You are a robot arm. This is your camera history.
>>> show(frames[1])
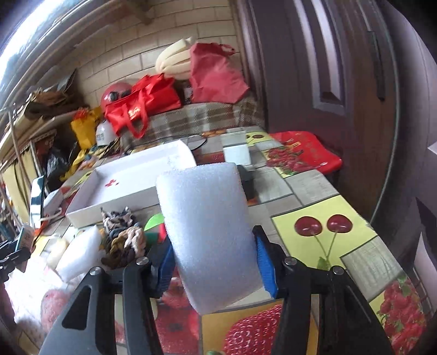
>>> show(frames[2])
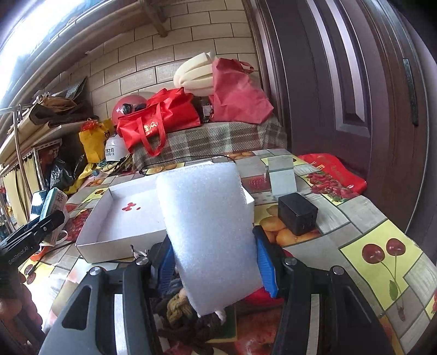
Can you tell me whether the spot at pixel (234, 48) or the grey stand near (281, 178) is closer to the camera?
It's the grey stand near (281, 178).

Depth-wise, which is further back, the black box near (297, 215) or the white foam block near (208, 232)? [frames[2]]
That's the black box.

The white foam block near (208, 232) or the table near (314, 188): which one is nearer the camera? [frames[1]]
The white foam block is the nearer one.

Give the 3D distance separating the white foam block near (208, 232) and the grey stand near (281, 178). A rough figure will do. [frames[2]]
Best guess: 0.28 meters.

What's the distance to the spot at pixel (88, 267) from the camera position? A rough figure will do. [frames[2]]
0.19 meters, roughly.

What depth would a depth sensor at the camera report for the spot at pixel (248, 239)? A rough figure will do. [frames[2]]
It's roughly 0.09 meters from the lens.

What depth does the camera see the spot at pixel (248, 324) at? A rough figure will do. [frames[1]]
I'd estimate 0.11 meters.

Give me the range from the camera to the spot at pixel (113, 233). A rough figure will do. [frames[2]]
About 0.27 meters.

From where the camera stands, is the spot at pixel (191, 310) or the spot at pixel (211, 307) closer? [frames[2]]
The spot at pixel (211, 307), by the look of it.

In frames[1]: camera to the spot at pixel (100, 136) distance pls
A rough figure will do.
That's 0.82 meters.

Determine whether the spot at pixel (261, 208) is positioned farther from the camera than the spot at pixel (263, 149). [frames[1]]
no

